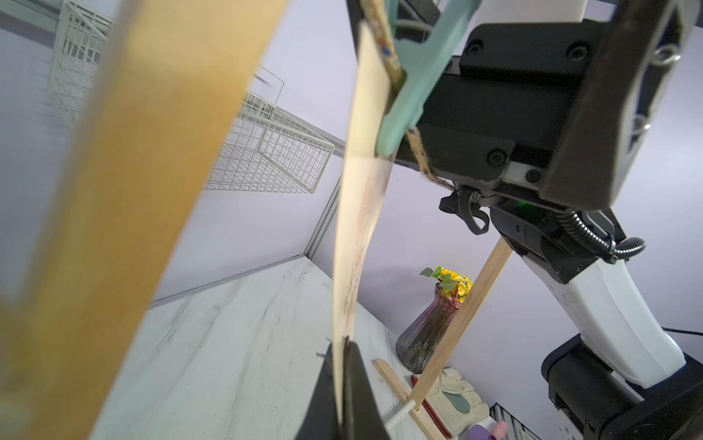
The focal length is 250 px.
How much more remote from the camera is the spot at pixel [327, 132] than the spot at pixel [360, 90] (inches)? -> 22.7 inches
How much more remote from the camera is the spot at pixel [295, 298] than the spot at pixel [344, 414] (inches)? -> 23.7 inches
How much more remote from the camera is the spot at pixel [230, 344] than the spot at pixel [360, 421] (inches)? -> 15.9 inches
Let me check the distance from the spot at pixel [637, 106] to the spot at pixel [360, 90]. I need it in inches. -> 3.0 inches
Length of the straight line joining the spot at pixel [327, 132] and the spot at pixel [344, 414] (inches)? -> 24.7 inches
